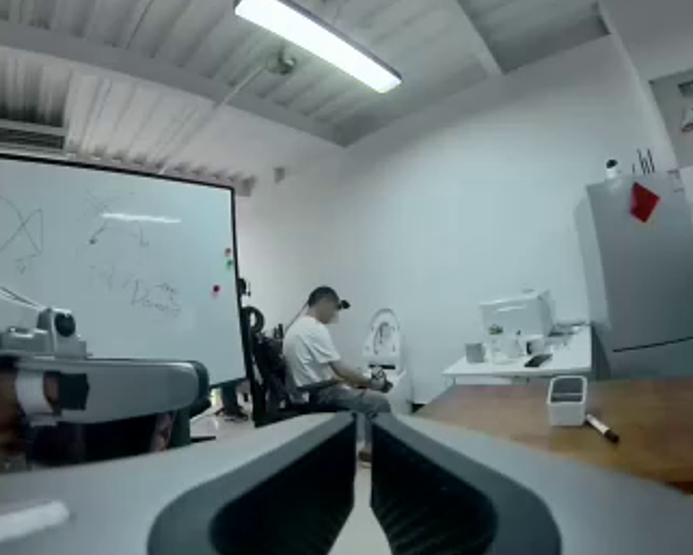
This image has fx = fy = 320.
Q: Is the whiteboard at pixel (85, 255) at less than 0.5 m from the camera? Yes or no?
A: No
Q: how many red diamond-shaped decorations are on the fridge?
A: There is one red diamond-shaped decoration on the fridge.
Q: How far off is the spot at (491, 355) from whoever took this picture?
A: 1.38 m
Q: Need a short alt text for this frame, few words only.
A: Gripper view of a seated man in a cap
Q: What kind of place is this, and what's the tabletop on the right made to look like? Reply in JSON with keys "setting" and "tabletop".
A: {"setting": "indoor workspace or lab", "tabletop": "brown wood"}
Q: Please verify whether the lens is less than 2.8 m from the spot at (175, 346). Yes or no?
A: Yes
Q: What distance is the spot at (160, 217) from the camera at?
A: 1.23 m
